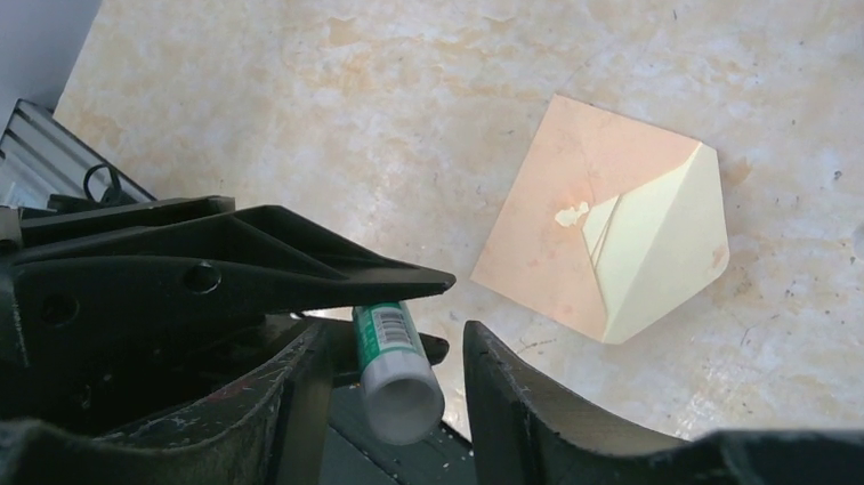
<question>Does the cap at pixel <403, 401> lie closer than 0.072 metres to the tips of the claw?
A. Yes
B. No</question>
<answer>A</answer>
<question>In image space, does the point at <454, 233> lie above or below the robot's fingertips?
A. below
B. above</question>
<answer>B</answer>
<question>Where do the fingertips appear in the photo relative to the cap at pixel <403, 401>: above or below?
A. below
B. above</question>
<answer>B</answer>
